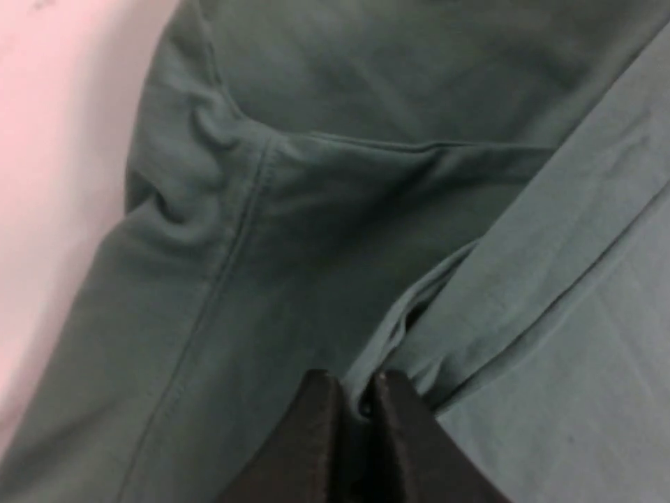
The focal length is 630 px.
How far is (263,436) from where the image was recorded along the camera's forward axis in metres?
0.15

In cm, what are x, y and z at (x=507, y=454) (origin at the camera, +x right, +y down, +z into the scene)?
(4.5, 5.3, 16.3)

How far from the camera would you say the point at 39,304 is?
0.533ft

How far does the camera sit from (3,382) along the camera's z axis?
157 mm

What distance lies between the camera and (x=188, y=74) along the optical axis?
16.3 centimetres

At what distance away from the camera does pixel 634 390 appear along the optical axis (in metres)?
0.17

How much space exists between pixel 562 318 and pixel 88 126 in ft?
0.45

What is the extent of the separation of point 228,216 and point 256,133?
0.02 meters

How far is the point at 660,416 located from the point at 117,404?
0.465 ft

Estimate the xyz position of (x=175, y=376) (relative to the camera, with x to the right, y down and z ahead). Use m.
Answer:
(-0.038, 0.030, 0.151)

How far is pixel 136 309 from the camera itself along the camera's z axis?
0.15 m

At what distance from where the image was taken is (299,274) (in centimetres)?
16.3

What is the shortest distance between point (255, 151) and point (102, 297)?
0.170 ft

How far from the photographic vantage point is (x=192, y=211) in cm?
15.8

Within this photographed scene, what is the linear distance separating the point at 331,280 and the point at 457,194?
0.04 meters

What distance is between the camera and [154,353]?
0.15 meters

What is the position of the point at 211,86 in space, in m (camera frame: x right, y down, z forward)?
(-0.032, -0.042, 0.163)
